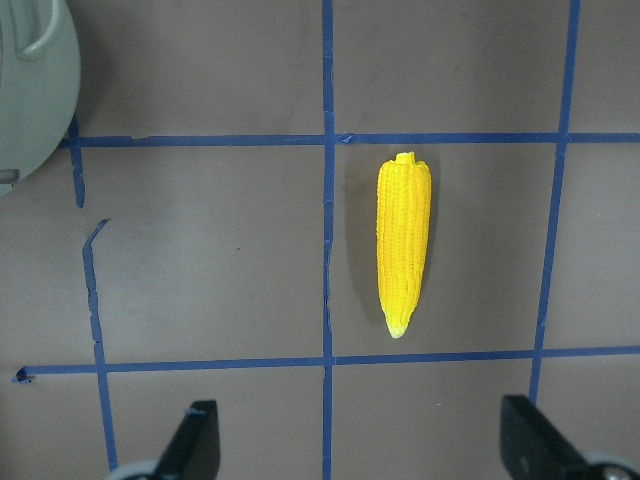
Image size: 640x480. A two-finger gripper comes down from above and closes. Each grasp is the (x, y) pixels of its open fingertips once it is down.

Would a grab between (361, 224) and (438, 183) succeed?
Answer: Yes

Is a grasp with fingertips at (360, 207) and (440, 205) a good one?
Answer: Yes

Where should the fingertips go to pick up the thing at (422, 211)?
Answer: [[364, 248], [431, 247]]

